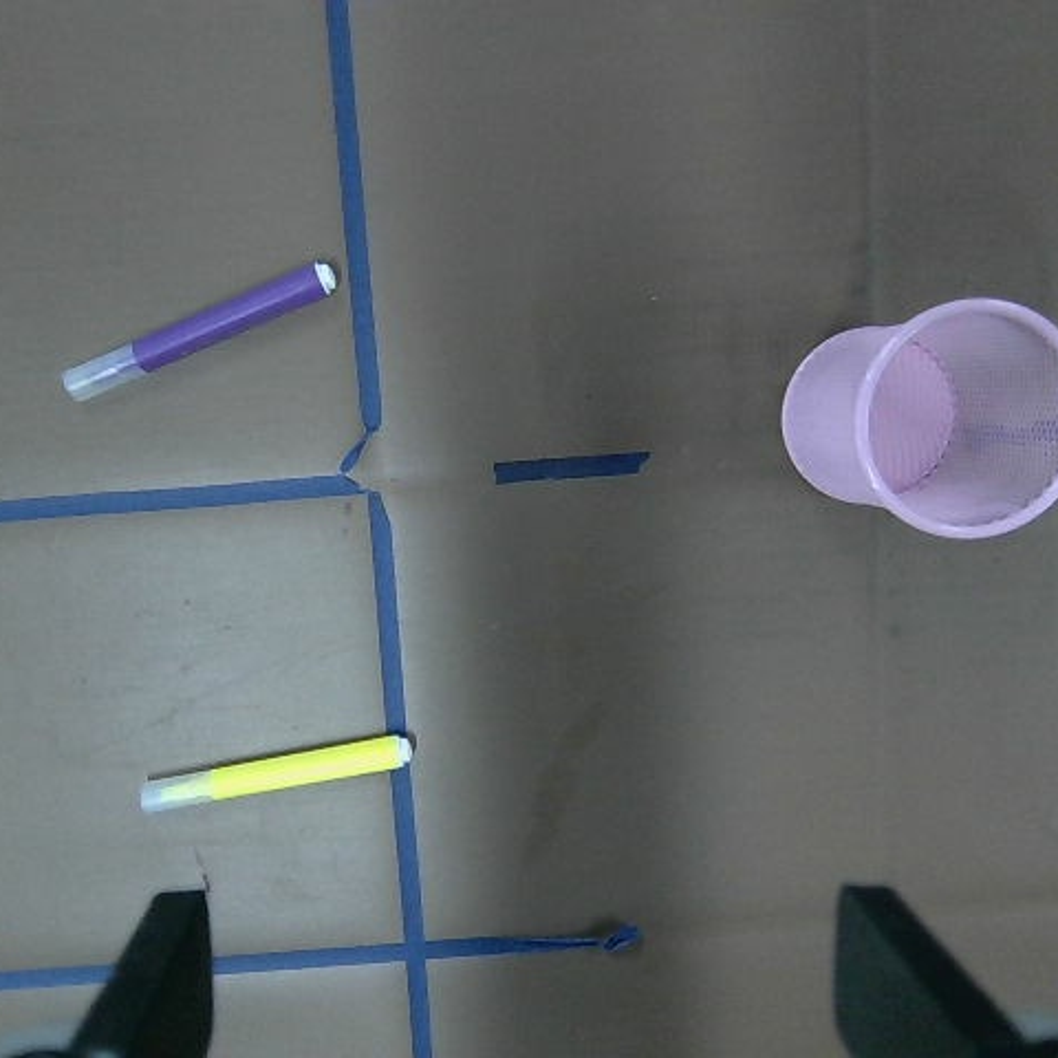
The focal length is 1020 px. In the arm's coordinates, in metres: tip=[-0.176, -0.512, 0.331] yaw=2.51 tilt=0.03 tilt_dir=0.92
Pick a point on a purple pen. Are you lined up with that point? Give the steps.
Purple pen: at (197, 331)
Spot straight below the gripper: (475, 561)
Gap right in the image ≈ -0.127 m
Gap up in the image ≈ 0.109 m
Image right, in the arm's axes = (cos(yaw), sin(yaw)) = (cos(2.51), sin(2.51)) = (-0.807, 0.590)
Image up, in the arm's axes = (-sin(yaw), cos(yaw)) = (-0.590, -0.807)
Move = gap right * image right + gap up * image up = -0.127 * (-0.807, 0.590) + 0.109 * (-0.590, -0.807) = (0.038, -0.163) m
New position = tip + move = (-0.176, -0.512) + (0.038, -0.163) = (-0.138, -0.675) m
Distance to move = sqrt(0.038^2 + (-0.163)^2) = 0.167 m
Lined up (within 0.02 m)? 0.167 >= 0.02, so no
